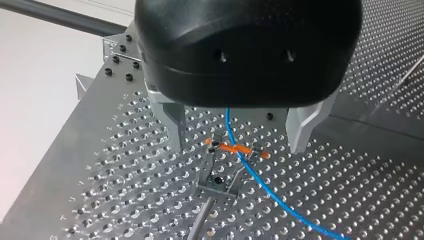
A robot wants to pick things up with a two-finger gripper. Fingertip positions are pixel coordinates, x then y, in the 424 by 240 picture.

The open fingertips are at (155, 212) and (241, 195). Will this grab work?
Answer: No

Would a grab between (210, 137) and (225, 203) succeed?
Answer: Yes

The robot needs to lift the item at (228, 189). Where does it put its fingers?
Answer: [[190, 171], [263, 160]]

